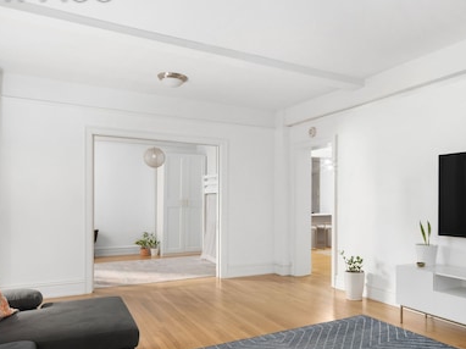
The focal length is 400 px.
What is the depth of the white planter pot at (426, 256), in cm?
401.6
